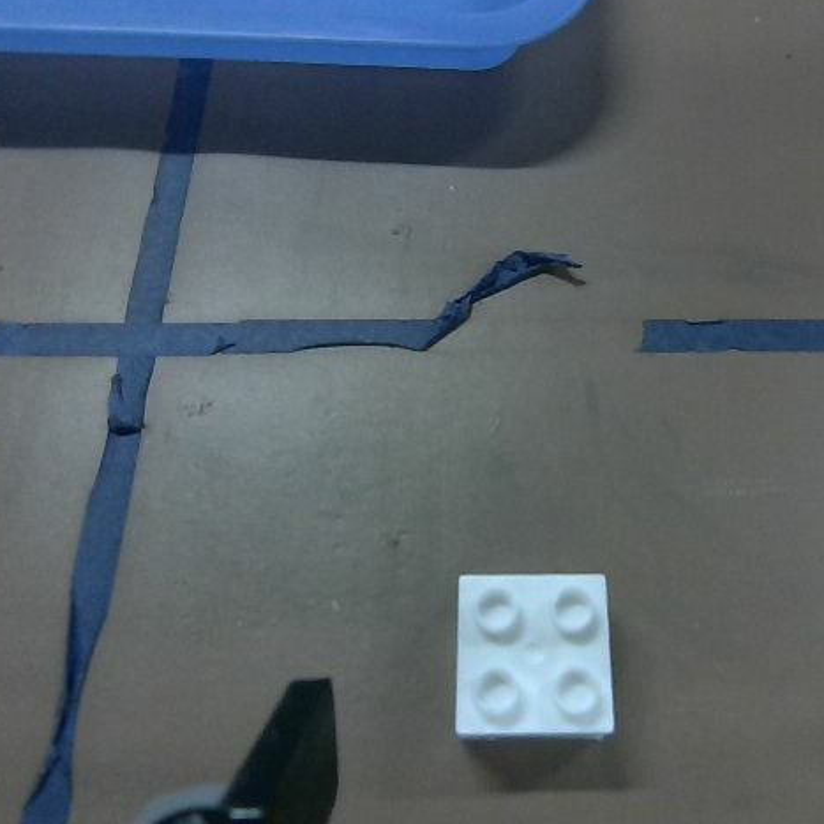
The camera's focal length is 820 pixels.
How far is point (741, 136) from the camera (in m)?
0.257
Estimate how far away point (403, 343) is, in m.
0.223
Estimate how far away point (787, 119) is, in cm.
26.1
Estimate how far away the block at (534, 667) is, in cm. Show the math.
Real span ≈ 3.2 cm
Opposite edges: (534, 576), (534, 736)
Apparent span = 736 − 576 = 160 px
Depth = focal length × real span ÷ apparent span = 820 × 3.2 ÷ 160 = 16.4 cm
